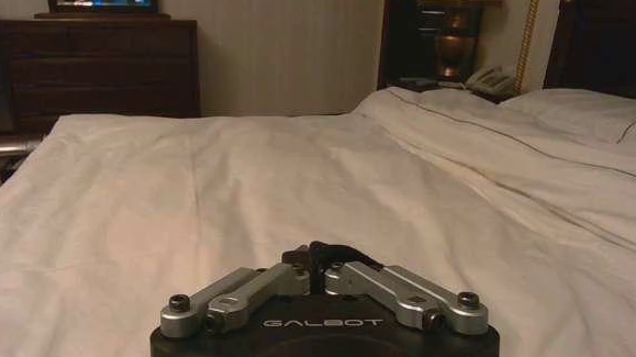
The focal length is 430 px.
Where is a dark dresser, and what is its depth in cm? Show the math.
Location: (120, 64)
Edge pixels: (6, 76), (196, 69)
Size in pixels = sqrt((196 - 6)^2 + (76 - 69)^2) = 190 px
Real size ≈ 107.8 cm
Depth = focal length * real size / size in pixels = 430 * 107.8 / 190 = 244.0 cm
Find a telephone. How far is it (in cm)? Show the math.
Location: (493, 81)
Edge pixels: (470, 77), (512, 84)
Size in pixels = sqrt((512 - 470)^2 + (84 - 77)^2) = 43 px
Real size ≈ 19.3 cm
Depth = focal length * real size / size in pixels = 430 * 19.3 / 43 = 193.0 cm
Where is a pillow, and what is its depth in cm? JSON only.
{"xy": [600, 116], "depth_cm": 140.9}
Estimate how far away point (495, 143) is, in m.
1.012
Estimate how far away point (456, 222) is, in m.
0.755
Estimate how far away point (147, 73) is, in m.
2.677
